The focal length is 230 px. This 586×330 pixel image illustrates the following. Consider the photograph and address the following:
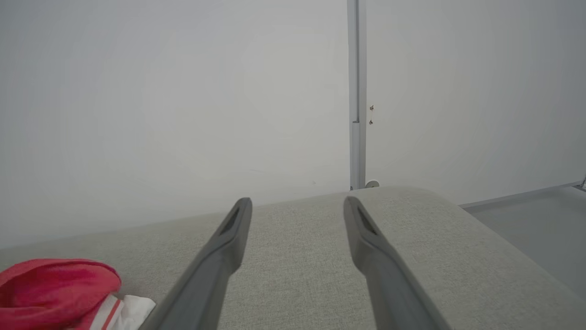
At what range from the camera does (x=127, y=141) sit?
503mm

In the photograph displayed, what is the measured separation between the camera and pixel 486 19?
58.1 centimetres

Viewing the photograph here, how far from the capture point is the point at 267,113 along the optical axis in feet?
1.757

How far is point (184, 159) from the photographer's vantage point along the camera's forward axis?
53.8 centimetres

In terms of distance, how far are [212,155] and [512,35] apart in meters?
0.884

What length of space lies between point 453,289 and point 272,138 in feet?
1.425

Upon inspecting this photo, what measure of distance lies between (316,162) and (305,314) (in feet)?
1.324

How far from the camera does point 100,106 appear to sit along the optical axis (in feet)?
1.544

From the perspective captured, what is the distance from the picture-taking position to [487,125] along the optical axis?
694mm

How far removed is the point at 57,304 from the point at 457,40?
2.889 ft

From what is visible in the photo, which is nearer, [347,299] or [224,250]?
[224,250]

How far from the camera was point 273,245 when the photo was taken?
32.1 centimetres

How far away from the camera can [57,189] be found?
511 millimetres

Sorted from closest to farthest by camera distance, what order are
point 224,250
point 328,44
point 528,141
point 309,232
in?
point 224,250 < point 309,232 < point 328,44 < point 528,141

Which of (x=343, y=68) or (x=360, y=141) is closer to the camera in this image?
(x=343, y=68)

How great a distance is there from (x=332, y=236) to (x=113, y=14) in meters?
0.572

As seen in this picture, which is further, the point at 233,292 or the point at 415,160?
the point at 415,160

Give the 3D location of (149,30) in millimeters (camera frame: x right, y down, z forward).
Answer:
(-285, -266, 443)

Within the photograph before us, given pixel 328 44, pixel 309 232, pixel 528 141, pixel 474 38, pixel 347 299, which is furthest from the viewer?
pixel 528 141

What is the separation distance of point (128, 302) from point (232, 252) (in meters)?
0.244

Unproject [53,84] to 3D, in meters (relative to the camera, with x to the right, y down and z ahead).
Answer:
(-0.487, -0.163, 0.443)

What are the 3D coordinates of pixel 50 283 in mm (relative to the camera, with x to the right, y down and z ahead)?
(-222, 110, 197)

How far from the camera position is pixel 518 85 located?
66.4 centimetres
